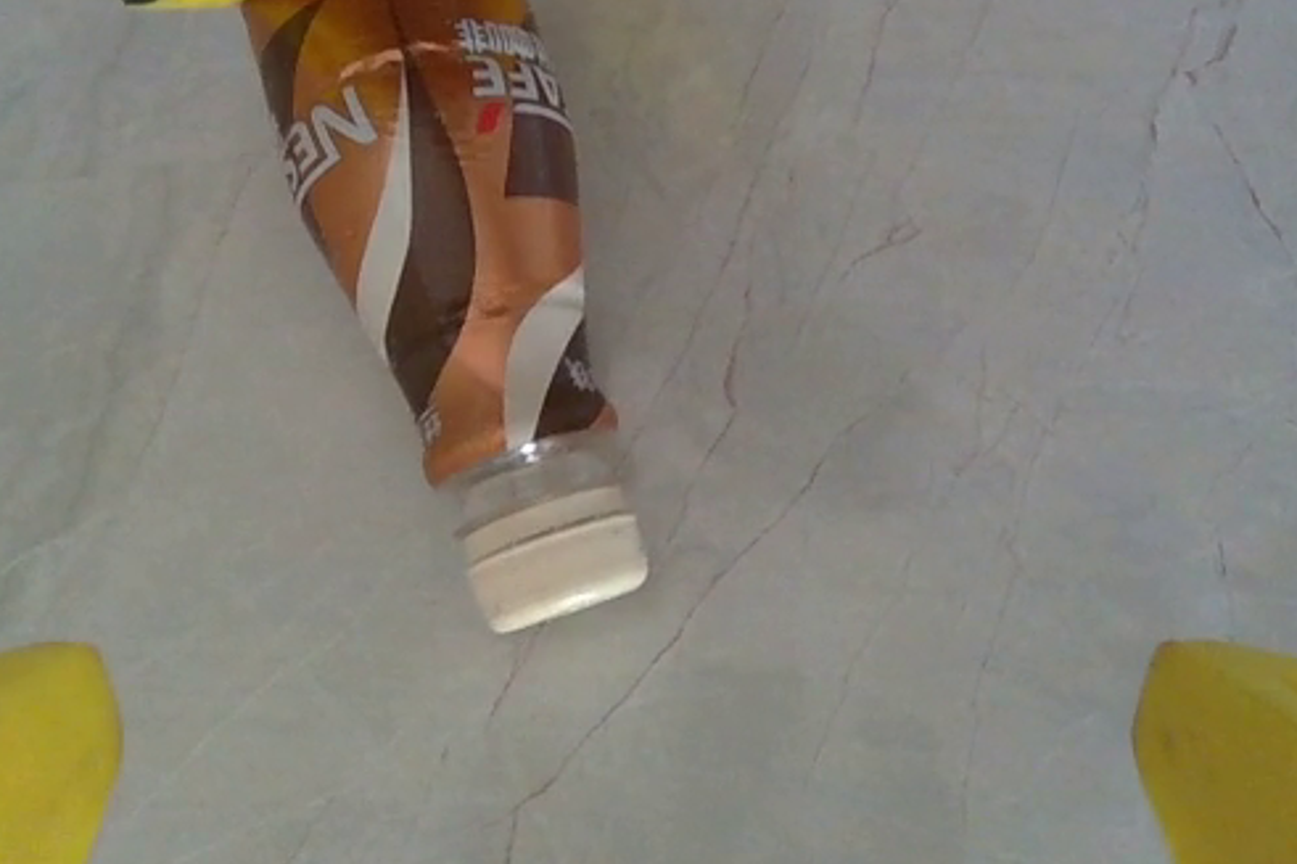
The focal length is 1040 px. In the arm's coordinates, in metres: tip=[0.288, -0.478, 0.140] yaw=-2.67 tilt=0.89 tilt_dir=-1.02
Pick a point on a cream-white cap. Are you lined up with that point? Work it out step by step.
Cream-white cap: pixel (553, 564)
Going straight down, the gripper lands at: (679, 744)
Offset right in the picture ≈ -0.020 m
Offset up in the picture ≈ 0.029 m
Picture right, in the arm's axes = (cos(yaw), sin(yaw)) = (cos(-2.67), sin(-2.67)) = (-0.891, -0.454)
Picture up, in the arm's axes = (-sin(yaw), cos(yaw)) = (0.454, -0.891)
Move = offset right * picture right + offset up * picture up = -0.020 * (-0.891, -0.454) + 0.029 * (0.454, -0.891) = (0.031, -0.017) m
New position = tip + move = (0.288, -0.478) + (0.031, -0.017) = (0.319, -0.495) m
Distance to move = sqrt(0.031^2 + (-0.017)^2) = 0.035 m
Lined up (within 0.02 m)? 0.035 >= 0.02, so no
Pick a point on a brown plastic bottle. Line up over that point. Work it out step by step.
Brown plastic bottle: pixel (434, 202)
Going straight down, the gripper lands at: (679, 744)
Offset right in the picture ≈ -0.039 m
Offset up in the picture ≈ 0.089 m
Picture right, in the arm's axes = (cos(yaw), sin(yaw)) = (cos(-2.67), sin(-2.67)) = (-0.891, -0.454)
Picture up, in the arm's axes = (-sin(yaw), cos(yaw)) = (0.454, -0.891)
Move = offset right * picture right + offset up * picture up = -0.039 * (-0.891, -0.454) + 0.089 * (0.454, -0.891) = (0.075, -0.062) m
New position = tip + move = (0.288, -0.478) + (0.075, -0.062) = (0.363, -0.540) m
Distance to move = sqrt(0.075^2 + (-0.062)^2) = 0.097 m
Lined up before the move (within 0.02 m)? 0.097 >= 0.02, so no
